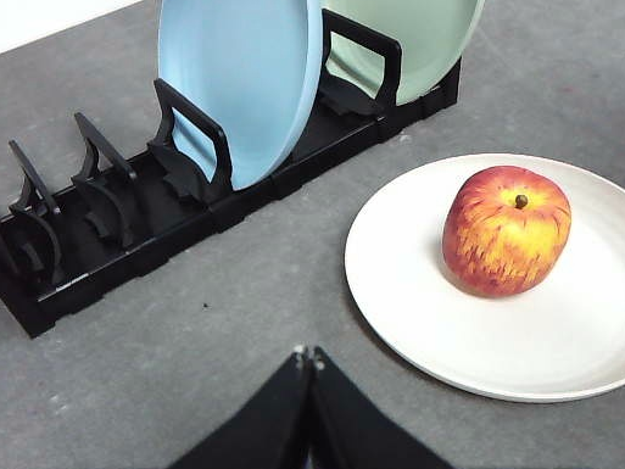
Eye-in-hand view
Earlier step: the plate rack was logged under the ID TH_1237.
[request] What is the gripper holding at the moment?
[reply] The gripper is not holding anything.
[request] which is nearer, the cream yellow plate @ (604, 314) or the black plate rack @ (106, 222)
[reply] the cream yellow plate
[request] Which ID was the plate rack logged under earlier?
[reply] The plate rack was logged under the ID TH_1237.
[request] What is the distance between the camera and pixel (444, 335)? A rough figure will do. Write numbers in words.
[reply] thirty-three centimetres
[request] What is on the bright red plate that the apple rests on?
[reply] The plate under the apple is not red but white or cream, and only the apple is on it.
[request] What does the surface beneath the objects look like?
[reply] It is a plain gray surface with a few small specks and marks.
